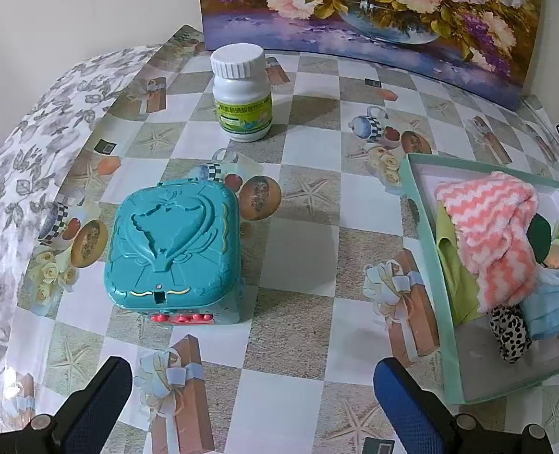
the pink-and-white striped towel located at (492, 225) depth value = 19.8 cm
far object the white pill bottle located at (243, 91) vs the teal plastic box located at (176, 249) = The white pill bottle
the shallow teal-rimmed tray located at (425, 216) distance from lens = 22.8 cm
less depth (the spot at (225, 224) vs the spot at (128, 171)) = The spot at (225, 224)
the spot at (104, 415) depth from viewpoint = 6.9 cm
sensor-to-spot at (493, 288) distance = 16.9 cm
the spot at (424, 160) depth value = 27.1 cm
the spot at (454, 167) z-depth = 27.6 cm
